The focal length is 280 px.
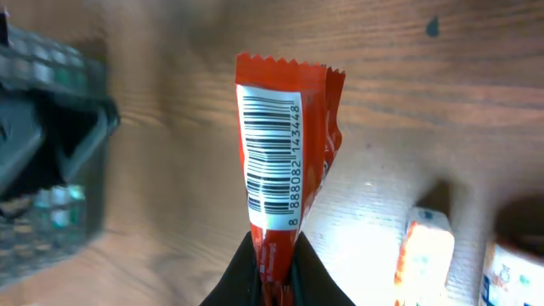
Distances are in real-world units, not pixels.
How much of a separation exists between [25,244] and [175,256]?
0.673 feet

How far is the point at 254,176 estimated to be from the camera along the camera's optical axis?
0.197 ft

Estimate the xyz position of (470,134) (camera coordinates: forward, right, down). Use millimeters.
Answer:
(213, 156, -13)

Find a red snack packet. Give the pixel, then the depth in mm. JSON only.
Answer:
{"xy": [285, 161], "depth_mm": 61}

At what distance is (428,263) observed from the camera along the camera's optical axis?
0.185 metres

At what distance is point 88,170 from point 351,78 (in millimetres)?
450

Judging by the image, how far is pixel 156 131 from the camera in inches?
16.19

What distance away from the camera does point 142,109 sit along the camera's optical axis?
427 mm

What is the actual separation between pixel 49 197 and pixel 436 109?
1.624ft

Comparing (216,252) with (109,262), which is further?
(109,262)

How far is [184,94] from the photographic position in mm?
377

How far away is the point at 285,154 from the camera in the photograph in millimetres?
61

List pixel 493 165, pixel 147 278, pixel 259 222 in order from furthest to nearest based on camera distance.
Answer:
pixel 147 278 → pixel 493 165 → pixel 259 222

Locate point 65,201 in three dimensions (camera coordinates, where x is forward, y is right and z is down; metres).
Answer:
(0.415, -0.309, 0.075)

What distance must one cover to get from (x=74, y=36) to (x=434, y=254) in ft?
2.189

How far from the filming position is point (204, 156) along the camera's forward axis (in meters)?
0.362

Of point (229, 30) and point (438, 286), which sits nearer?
point (438, 286)

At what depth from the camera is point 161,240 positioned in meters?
0.415
